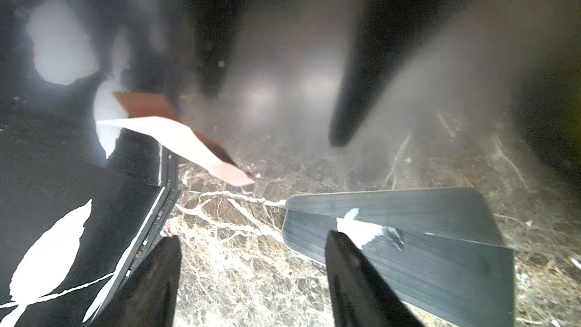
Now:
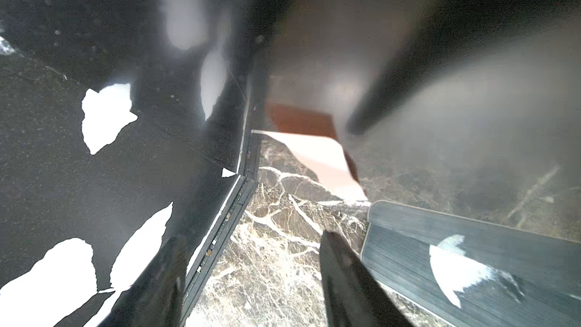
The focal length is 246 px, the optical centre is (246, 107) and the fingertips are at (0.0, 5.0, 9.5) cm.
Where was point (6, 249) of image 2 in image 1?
out of view
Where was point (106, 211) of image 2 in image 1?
[1, 209]
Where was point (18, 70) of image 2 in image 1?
out of view
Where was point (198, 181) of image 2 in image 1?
[121, 182]
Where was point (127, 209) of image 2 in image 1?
[30, 207]
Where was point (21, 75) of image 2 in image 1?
out of view
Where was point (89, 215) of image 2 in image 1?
out of view
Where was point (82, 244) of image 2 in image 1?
out of view
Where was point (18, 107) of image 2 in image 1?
out of view
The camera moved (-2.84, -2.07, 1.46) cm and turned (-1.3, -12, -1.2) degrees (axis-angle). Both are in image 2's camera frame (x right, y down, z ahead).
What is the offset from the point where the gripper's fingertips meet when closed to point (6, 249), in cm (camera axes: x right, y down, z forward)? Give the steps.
In image 1: out of view, so can't triangulate
Depth ≈ 17.8 cm
Right of the camera ≈ -17.4 cm
Down from the camera ≈ 9.6 cm
Offset = (right, down, depth) - fingertips = (-17.4, 9.6, 17.8) - (0.0, 5.0, 9.5) = (-17.4, 4.6, 8.3) cm
Between the fingers? no
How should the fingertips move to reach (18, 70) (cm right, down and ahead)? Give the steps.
In image 1: out of view, so can't triangulate
Depth ≈ 15.1 cm
Right of the camera ≈ -14.1 cm
Down from the camera ≈ -2.1 cm
Offset = (right, down, depth) - fingertips = (-14.1, -2.1, 15.1) - (0.0, 5.0, 9.5) = (-14.1, -7.1, 5.6) cm
Between the fingers? no
